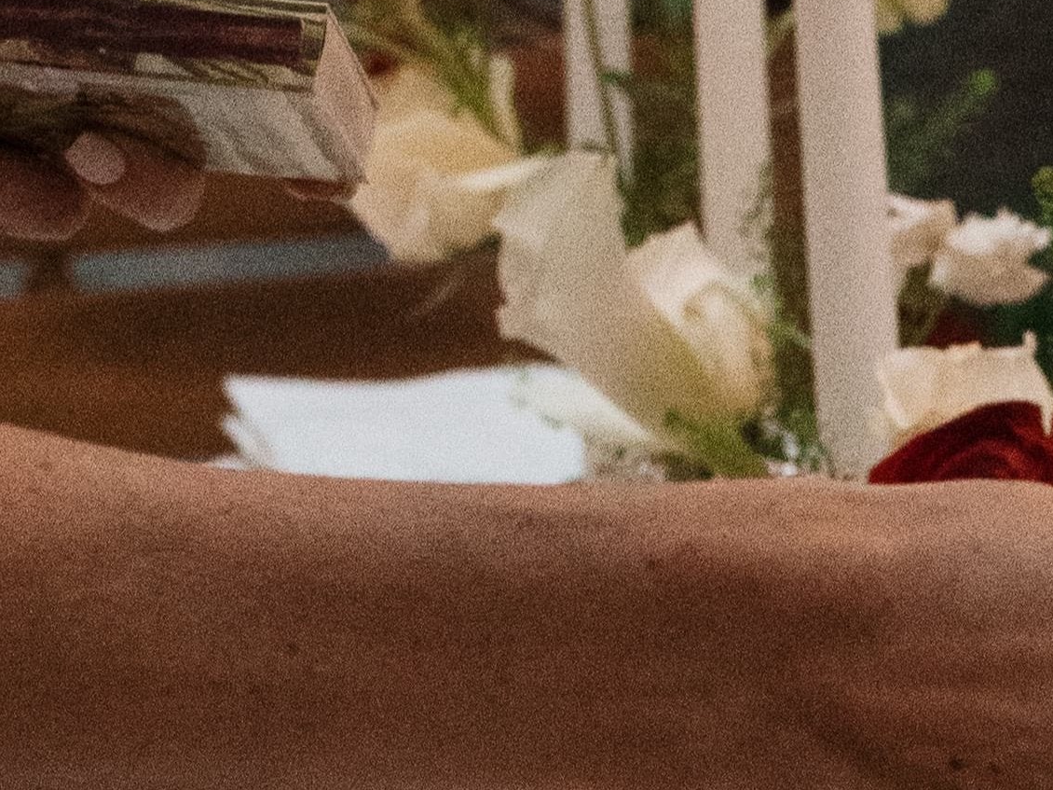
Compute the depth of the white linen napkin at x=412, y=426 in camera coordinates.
2.08m
